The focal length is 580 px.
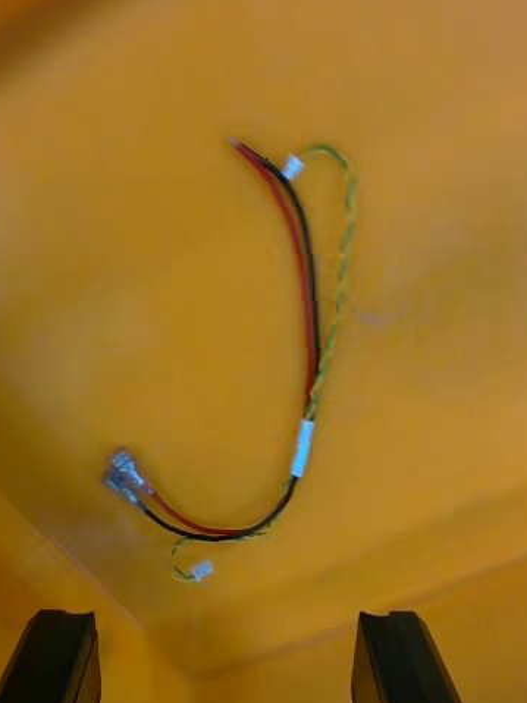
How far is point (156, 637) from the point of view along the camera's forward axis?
0.269m

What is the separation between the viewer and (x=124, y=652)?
0.253 metres

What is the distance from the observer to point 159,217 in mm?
172

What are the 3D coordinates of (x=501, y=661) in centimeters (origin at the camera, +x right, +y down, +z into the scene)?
(9.5, 12.4, 23.6)

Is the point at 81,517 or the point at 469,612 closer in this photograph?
the point at 81,517

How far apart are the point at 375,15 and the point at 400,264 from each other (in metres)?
0.071

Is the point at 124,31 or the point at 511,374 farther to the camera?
the point at 511,374

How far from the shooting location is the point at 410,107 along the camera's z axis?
162 mm

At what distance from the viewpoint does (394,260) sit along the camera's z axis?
0.603ft

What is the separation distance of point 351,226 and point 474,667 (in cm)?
18.6

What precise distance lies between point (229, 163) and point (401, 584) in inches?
7.74

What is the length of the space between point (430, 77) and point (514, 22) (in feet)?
0.078

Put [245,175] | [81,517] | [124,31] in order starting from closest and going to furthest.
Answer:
[124,31]
[245,175]
[81,517]

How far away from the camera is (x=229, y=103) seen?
0.517ft

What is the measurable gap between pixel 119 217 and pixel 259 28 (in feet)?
0.212

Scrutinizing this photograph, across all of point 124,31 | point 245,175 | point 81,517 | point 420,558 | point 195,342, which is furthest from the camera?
point 420,558

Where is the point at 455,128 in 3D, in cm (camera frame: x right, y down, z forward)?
(5.4, -6.3, 16.5)

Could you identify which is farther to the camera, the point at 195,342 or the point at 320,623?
the point at 320,623

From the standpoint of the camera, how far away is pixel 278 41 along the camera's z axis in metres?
0.151

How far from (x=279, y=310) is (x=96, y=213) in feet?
0.213

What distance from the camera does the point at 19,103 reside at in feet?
0.504

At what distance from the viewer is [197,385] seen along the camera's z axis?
0.663 feet

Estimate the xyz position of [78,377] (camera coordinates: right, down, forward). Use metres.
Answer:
(-0.064, 0.009, 0.197)
